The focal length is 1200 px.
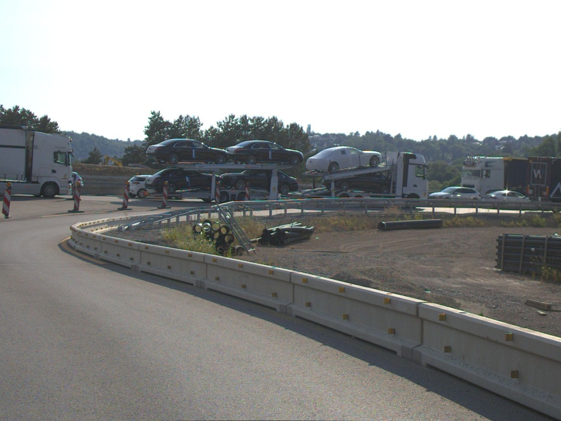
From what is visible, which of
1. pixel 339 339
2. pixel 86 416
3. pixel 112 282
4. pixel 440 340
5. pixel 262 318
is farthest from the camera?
pixel 112 282

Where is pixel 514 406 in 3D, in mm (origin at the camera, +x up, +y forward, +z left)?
(-1346, 8349, -1622)

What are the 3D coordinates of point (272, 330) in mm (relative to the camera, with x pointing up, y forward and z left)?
(-1268, 12770, 89)

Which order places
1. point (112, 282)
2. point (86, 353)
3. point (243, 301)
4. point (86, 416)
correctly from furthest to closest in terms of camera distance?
point (112, 282) > point (243, 301) > point (86, 353) > point (86, 416)

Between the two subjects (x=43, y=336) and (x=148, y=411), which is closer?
(x=148, y=411)

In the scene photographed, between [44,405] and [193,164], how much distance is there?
65115mm

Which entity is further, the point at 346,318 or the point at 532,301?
the point at 532,301

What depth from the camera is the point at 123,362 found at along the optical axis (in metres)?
10.4

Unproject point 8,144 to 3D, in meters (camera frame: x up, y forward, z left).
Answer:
(3.74, 67.91, 15.42)

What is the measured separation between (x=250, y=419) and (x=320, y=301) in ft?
18.9

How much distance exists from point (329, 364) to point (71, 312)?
496 centimetres

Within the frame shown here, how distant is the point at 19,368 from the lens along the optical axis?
999cm

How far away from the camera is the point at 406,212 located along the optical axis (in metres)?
72.0

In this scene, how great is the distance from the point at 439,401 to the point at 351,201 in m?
60.6

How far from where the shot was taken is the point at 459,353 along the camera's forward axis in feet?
31.5

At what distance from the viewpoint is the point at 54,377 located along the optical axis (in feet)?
31.4

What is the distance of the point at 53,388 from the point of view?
29.9ft

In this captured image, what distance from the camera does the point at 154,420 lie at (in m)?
7.98

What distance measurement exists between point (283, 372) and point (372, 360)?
1.02 meters

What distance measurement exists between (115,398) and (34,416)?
30.0 inches

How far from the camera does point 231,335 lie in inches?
487

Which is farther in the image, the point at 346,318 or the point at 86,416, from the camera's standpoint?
the point at 346,318

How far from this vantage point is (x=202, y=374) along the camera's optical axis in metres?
9.72
